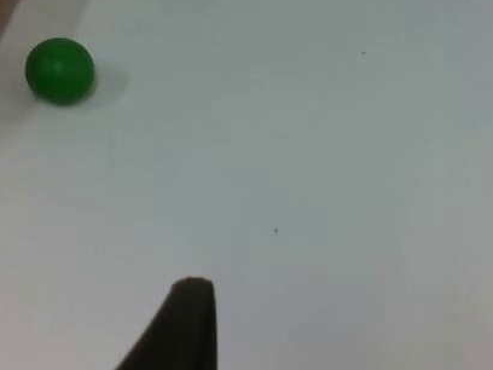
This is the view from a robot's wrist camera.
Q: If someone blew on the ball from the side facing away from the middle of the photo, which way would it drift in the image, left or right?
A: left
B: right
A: B: right
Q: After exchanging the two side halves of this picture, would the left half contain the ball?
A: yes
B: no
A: B: no
